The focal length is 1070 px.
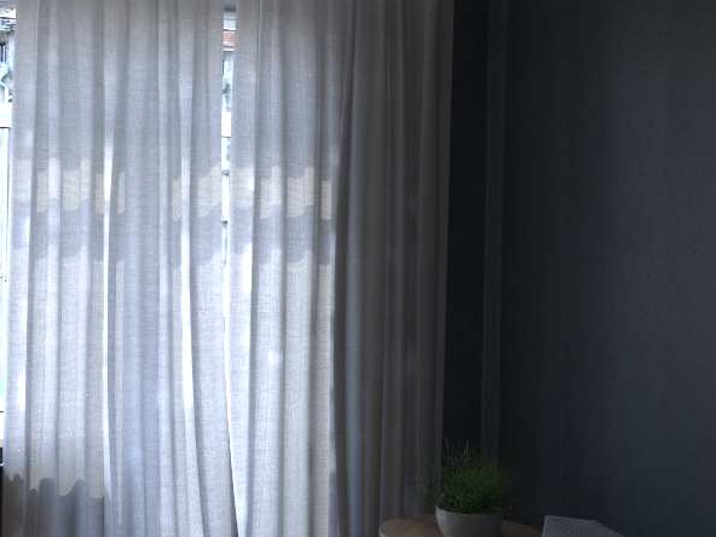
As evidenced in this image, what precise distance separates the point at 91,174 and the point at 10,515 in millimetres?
1410

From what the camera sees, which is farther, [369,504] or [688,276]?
[369,504]

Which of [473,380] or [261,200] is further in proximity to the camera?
[473,380]

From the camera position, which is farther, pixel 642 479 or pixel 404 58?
pixel 404 58

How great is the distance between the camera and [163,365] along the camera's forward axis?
4.32m

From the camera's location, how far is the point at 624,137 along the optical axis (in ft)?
11.8

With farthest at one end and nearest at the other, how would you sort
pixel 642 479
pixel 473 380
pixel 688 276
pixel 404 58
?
pixel 473 380, pixel 404 58, pixel 642 479, pixel 688 276

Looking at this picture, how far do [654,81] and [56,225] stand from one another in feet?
7.64

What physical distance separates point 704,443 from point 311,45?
7.59 ft

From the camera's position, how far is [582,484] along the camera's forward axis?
385 cm

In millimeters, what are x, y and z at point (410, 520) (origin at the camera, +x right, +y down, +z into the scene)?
(197, 958, 4100)

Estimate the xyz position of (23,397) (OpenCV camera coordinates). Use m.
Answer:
(-1.34, 0.52, 4.21)

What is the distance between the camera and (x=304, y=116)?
449cm

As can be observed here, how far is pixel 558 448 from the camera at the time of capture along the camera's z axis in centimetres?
406

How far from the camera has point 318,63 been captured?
4.49 metres

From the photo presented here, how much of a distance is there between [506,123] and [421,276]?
2.46 ft

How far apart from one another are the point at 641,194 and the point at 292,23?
1.70 m

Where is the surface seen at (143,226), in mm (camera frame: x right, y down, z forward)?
(-872, -170, 4304)

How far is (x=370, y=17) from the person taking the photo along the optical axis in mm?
4558

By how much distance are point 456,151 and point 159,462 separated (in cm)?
188

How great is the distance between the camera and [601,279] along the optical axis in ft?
12.3

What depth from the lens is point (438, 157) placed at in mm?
4605

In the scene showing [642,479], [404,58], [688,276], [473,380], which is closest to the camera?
[688,276]
